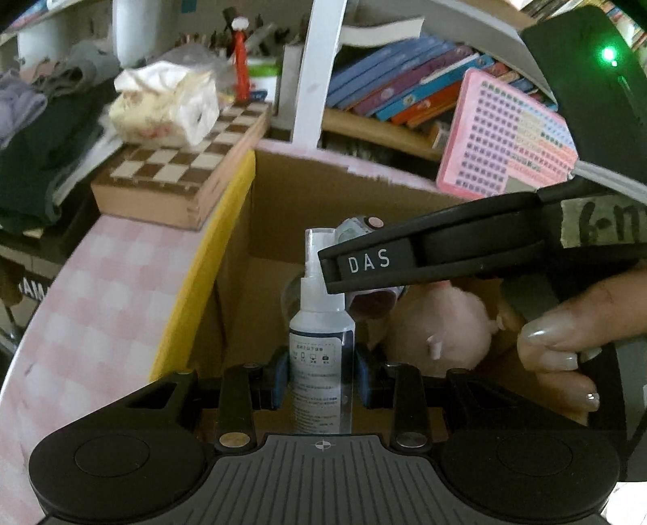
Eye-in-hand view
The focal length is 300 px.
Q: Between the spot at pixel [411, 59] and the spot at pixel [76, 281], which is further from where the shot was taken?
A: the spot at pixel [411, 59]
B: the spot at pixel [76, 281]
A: A
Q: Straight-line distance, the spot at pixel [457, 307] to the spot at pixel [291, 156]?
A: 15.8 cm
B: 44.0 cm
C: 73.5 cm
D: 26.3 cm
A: A
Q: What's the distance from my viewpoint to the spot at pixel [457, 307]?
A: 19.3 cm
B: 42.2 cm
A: A
